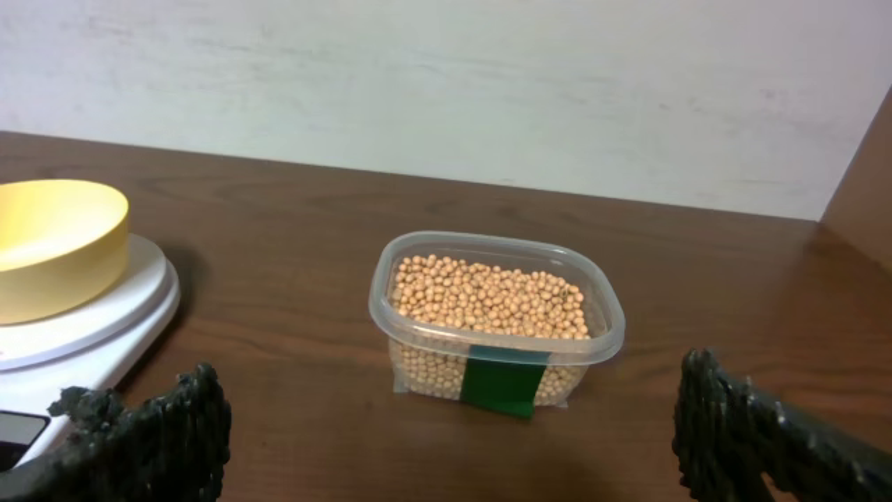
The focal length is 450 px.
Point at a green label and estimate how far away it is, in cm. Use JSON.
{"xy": [499, 385], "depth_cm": 27.6}
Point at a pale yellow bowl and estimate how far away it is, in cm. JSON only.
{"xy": [63, 215], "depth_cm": 32.3}
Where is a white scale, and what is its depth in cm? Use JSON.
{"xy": [78, 347], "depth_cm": 26.5}
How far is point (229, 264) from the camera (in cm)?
40.5
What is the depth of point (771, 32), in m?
0.528
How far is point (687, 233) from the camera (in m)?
0.562
